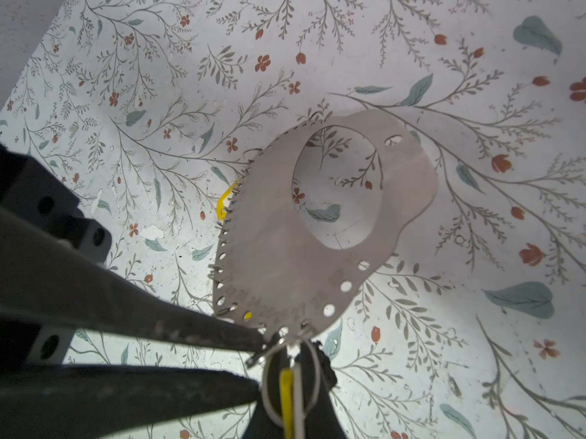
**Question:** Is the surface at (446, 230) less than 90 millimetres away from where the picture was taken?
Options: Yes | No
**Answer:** No

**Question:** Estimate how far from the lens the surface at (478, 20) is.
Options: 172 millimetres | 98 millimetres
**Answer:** 172 millimetres

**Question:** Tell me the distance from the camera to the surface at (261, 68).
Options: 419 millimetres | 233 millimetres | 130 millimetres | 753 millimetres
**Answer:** 233 millimetres

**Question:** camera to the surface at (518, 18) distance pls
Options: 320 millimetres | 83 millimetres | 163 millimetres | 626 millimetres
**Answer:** 163 millimetres

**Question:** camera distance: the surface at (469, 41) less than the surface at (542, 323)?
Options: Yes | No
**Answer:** No

